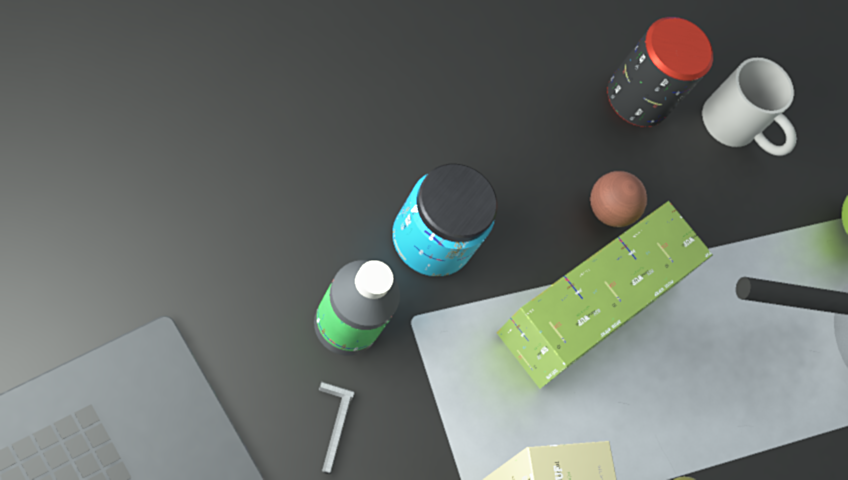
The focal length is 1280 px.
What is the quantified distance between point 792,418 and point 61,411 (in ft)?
2.332

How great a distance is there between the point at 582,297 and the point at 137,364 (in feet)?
1.349

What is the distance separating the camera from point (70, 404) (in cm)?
109.8

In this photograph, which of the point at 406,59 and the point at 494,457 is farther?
the point at 406,59

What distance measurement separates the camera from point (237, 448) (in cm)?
112.1

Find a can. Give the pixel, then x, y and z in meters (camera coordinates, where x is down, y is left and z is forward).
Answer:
(660, 71), at (-0.170, -0.238, 1.285)

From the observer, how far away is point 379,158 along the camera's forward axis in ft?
4.207

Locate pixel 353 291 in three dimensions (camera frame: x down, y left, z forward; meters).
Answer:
(0.045, 0.061, 1.104)

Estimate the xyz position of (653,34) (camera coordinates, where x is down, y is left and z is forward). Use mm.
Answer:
(-208, -232, 1292)

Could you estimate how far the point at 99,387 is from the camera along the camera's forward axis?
3.642 feet

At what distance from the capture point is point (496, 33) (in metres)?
1.378

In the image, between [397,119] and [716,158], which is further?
[716,158]

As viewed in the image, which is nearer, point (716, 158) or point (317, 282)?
point (317, 282)

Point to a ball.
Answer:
(618, 199)

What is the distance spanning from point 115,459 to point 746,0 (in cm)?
88.6

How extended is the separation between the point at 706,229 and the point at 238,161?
49.6cm

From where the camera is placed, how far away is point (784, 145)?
53.63 inches

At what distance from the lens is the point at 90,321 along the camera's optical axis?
1.143 metres

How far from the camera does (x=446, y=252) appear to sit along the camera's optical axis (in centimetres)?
118.7
